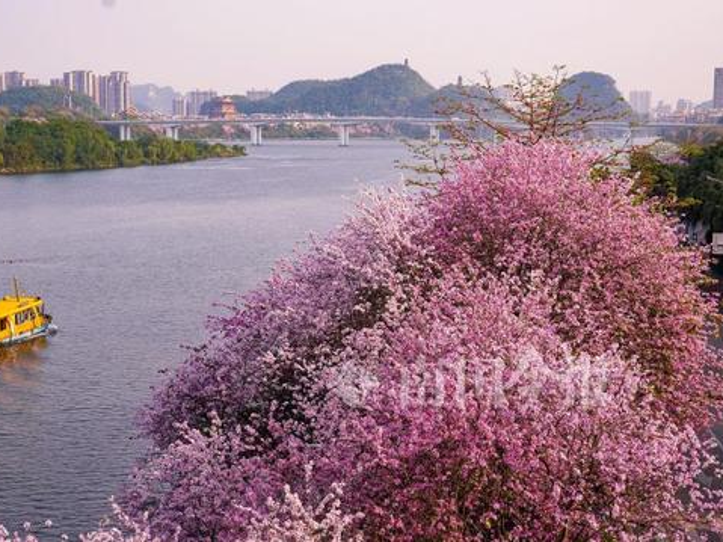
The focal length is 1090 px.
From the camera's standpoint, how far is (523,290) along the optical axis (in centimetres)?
2168

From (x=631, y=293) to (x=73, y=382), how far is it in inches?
1233

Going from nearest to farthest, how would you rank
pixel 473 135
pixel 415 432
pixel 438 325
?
pixel 415 432, pixel 438 325, pixel 473 135

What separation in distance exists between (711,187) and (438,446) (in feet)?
193

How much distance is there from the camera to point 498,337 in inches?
724

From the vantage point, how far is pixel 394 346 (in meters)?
18.7

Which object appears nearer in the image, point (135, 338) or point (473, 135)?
point (473, 135)

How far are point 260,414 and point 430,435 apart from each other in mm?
6202

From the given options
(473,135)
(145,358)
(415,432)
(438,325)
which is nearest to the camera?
(415,432)

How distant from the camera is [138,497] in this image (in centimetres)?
1892

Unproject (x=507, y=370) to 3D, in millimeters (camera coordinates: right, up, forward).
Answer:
(2265, -1543, 17059)

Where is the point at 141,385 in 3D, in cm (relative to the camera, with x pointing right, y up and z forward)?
(-946, -493, 4668)

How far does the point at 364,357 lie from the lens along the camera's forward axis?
64.7 ft

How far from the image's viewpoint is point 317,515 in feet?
52.6

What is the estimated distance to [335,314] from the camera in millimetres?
21747

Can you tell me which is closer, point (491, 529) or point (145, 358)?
point (491, 529)

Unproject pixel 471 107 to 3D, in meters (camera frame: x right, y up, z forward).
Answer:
(3.35, 4.97, 33.51)

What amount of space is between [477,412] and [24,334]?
4466cm

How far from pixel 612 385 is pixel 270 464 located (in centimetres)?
563

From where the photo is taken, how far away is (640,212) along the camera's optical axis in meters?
25.3

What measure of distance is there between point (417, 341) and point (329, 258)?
6.44 metres

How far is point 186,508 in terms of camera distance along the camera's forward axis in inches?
691

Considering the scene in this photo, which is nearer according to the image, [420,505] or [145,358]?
[420,505]
